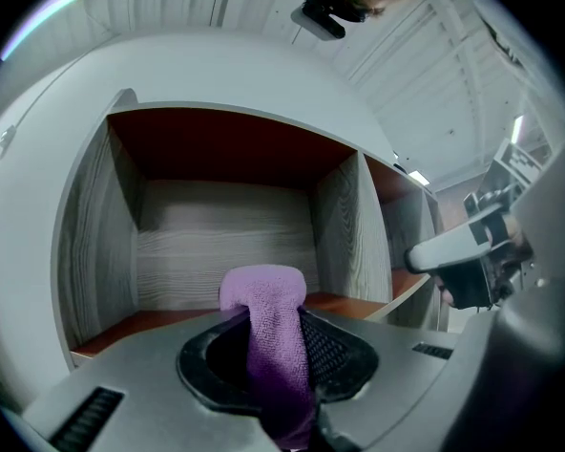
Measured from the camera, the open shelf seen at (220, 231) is 21 cm away.
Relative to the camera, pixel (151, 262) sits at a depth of 16 cm.
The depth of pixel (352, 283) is 19 cm.
